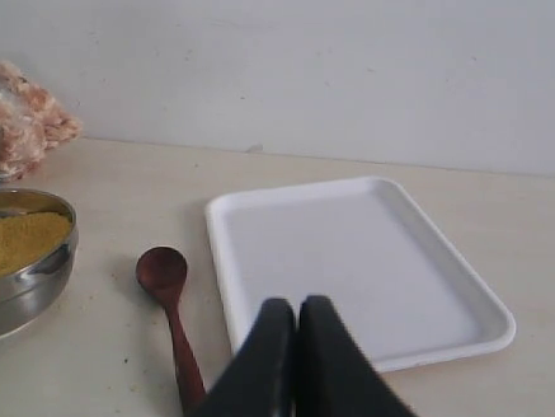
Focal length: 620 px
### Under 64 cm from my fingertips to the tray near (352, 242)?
yes

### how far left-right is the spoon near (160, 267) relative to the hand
left: 10.8 cm

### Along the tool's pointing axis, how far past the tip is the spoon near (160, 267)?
34.6 cm

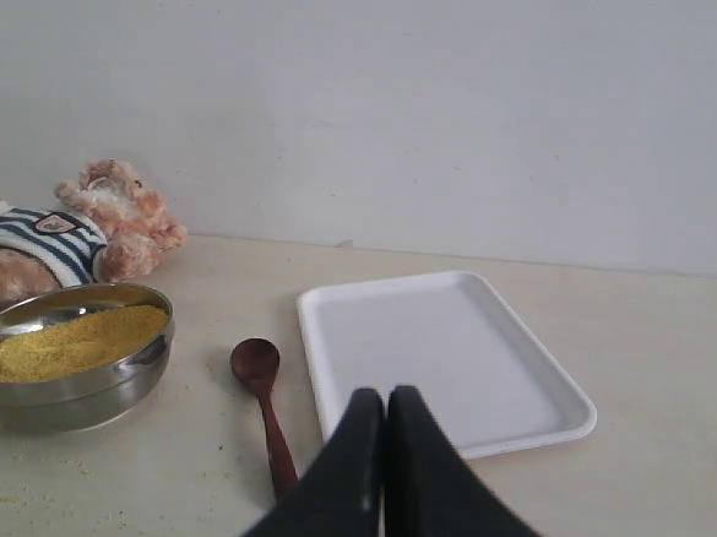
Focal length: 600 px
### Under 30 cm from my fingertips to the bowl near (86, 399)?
no

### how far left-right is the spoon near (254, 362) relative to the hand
left: 10.7 cm

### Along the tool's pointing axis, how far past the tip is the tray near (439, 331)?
40.6 cm

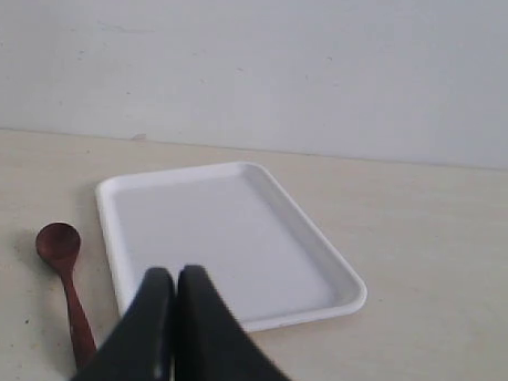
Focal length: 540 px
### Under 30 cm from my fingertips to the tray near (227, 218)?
no

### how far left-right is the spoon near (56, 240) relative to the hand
left: 10.8 cm

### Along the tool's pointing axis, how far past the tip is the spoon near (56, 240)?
34.6 cm

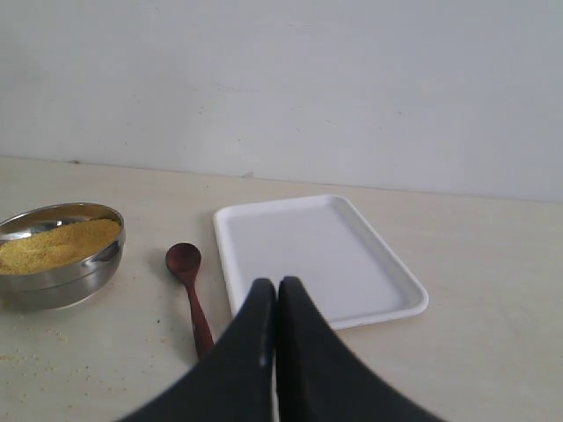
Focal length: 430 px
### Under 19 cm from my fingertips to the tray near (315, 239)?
no

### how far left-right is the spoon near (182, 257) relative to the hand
left: 10.8 cm

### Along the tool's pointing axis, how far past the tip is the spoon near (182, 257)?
34.7 cm

